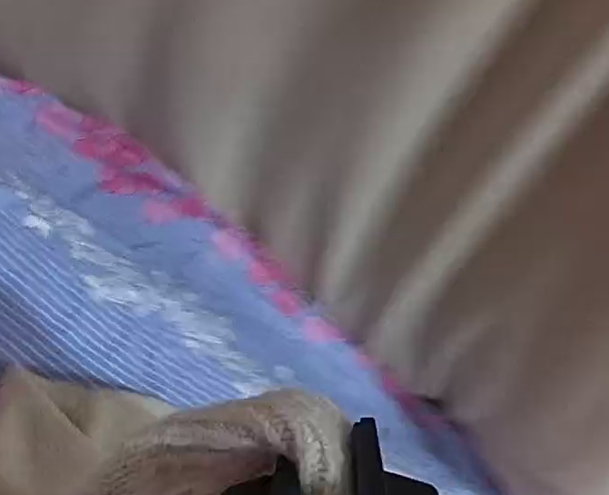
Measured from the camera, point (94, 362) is thirty-four centimetres away.
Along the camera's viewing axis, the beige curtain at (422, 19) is twenty-four centimetres out.
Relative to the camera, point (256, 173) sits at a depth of thirty-four centimetres.
